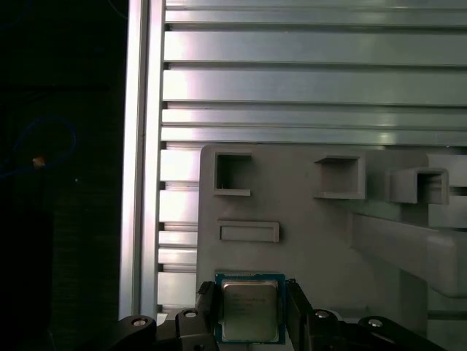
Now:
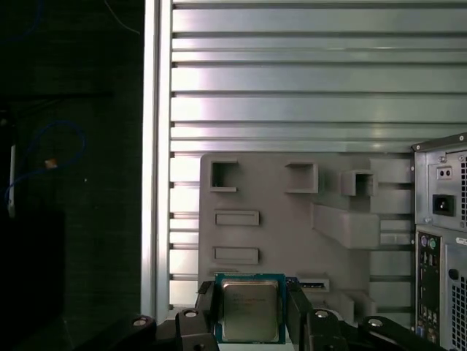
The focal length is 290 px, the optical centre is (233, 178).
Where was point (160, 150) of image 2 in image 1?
[147, 139]
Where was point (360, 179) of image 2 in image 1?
[420, 181]
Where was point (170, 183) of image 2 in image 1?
[160, 183]
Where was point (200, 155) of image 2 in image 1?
[200, 146]
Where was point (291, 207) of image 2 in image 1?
[322, 217]
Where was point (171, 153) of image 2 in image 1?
[161, 143]
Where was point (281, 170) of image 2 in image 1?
[309, 168]
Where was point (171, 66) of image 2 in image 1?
[164, 29]
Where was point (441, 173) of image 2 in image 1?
out of view
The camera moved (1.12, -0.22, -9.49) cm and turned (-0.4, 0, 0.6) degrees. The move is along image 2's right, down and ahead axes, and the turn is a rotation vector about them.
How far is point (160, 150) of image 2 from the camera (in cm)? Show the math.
Match in image 1: (147, 139)
Lens distortion: small
Without the rotation = (147, 139) rotated by (0.4, 0, -0.6) degrees = (147, 138)
Shift in x = 147 - 160 = -13 px
Pixels from centre = 147 - 233 = -86 px
Depth = (focal length * move right - pixels from centre * move ahead) / shift = (290 * 1.12 - (-86) * (-9.49)) / (-13) = (324.8 - 816.14) / (-13) = -491.34 / (-13) = 37.8 cm
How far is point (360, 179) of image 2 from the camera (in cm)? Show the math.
Match in image 1: (420, 181)
Lens distortion: small
Without the rotation = (420, 181) rotated by (0.4, 0, -0.6) degrees = (420, 177)
Shift in x = 420 - 360 = 60 px
Pixels from centre = 420 - 233 = 187 px
Depth = (focal length * move right - pixels from centre * move ahead) / shift = (290 * 1.12 - 187 * (-9.49)) / 60 = (324.8 - (-1774.63)) / 60 = 2099.43 / 60 = 35.0 cm
